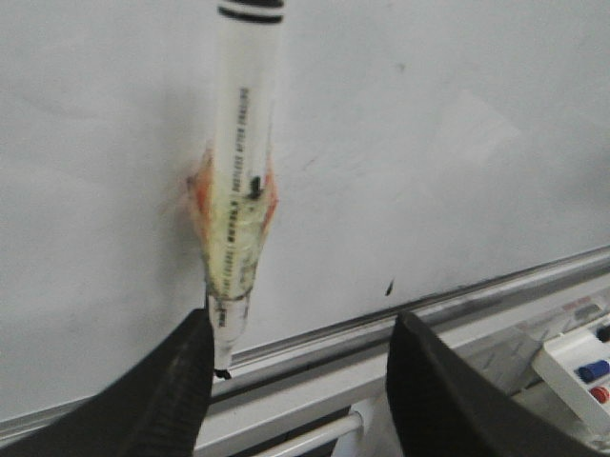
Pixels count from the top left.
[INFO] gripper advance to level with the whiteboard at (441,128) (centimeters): 10
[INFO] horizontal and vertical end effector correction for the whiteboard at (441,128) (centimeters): 6 to the right; 3 up
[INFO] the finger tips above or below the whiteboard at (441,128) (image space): below
